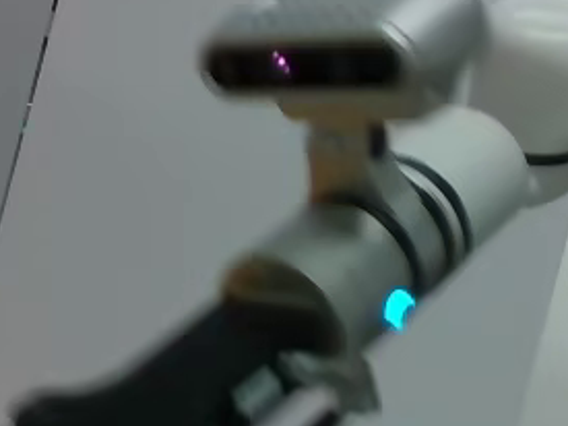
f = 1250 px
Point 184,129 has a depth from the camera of 91.4 cm.
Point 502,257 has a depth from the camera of 88.1 cm.
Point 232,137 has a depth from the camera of 91.0 cm.
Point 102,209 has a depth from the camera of 91.4 cm.
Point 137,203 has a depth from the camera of 91.2 cm.
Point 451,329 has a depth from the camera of 88.0 cm.
